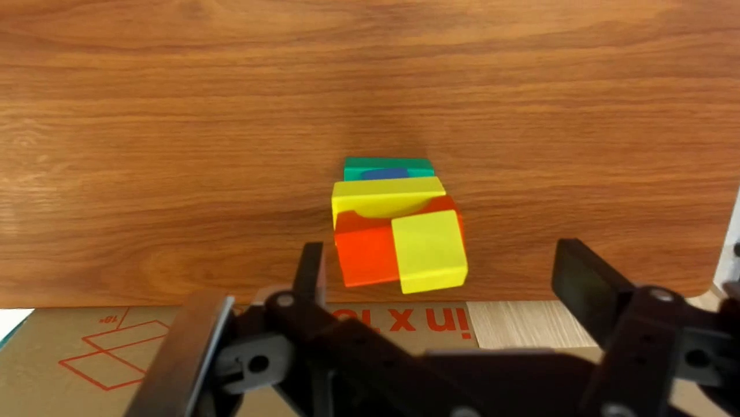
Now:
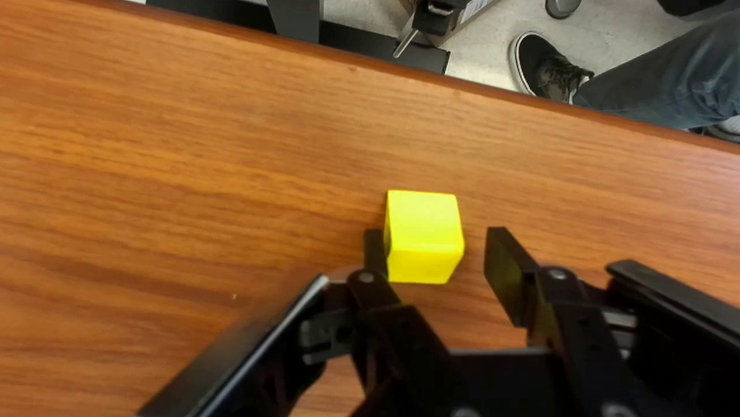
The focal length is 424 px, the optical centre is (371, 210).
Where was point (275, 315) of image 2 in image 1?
on the gripper
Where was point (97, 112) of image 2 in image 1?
out of view
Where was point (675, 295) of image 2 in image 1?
on the gripper
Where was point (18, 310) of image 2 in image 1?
[290, 32]
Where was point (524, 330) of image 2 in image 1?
on the gripper
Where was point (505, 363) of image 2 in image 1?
on the gripper
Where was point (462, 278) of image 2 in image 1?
on the gripper
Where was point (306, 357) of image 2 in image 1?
on the gripper
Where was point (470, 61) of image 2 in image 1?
out of view
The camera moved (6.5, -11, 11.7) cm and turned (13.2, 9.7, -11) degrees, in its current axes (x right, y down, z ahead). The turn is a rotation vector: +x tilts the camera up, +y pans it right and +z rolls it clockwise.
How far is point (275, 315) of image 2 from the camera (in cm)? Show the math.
In image 1: it moves with the camera, so can't triangulate
Estimated depth: about 10.5 cm
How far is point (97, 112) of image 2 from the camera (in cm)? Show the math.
In image 1: out of view, so can't triangulate
Estimated depth: about 17.8 cm
